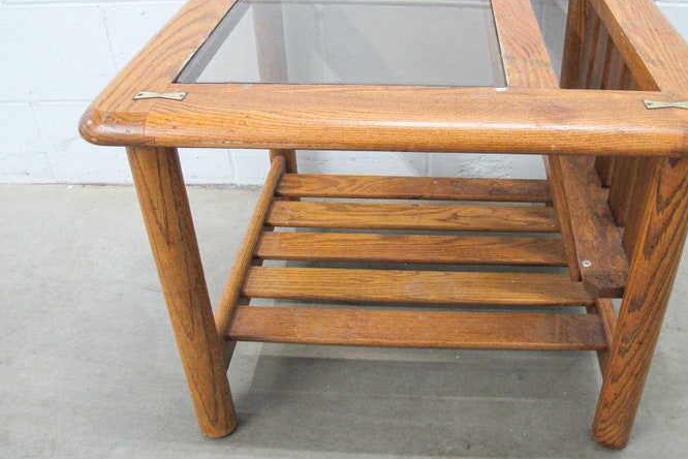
Q1. What's the camera depth reading for the glass panel insert? Round it.
A1. 1.2 metres.

Q2. is the surface at (366, 97) nearer to camera compared to the surface at (603, 225)
Yes or no?
A2. Yes.

Q3. Is the surface at (319, 203) less than 3 metres away from where the picture was taken? Yes or no?
A3. Yes.

